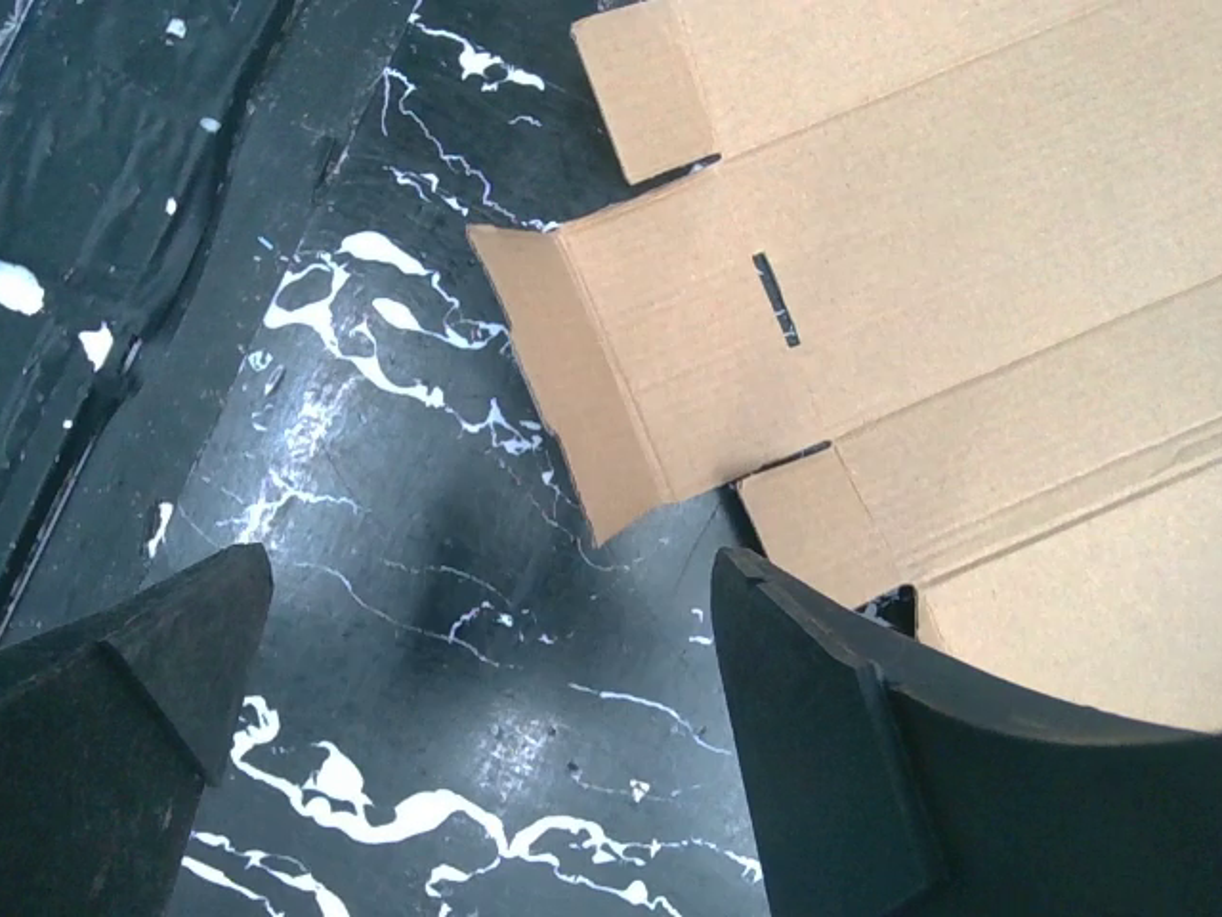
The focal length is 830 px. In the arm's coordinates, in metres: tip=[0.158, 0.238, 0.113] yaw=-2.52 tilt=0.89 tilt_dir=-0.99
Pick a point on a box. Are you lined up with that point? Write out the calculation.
Box: at (978, 291)
Spot straight below the gripper: (478, 530)
Error right in the image ≈ 0.152 m
Error up in the image ≈ 0.072 m
Image right, in the arm's axes = (cos(yaw), sin(yaw)) = (cos(-2.52), sin(-2.52)) = (-0.813, -0.582)
Image up, in the arm's axes = (-sin(yaw), cos(yaw)) = (0.582, -0.813)
Move = error right × image right + error up × image up = 0.152 × (-0.813, -0.582) + 0.072 × (0.582, -0.813) = (-0.082, -0.147) m
Goal = tip + move = (0.158, 0.238) + (-0.082, -0.147) = (0.076, 0.091) m
Length of the move = √((-0.082)² + (-0.147)²) = 0.168 m
Lined up (within 0.02 m)? 0.168 ≥ 0.02, so no
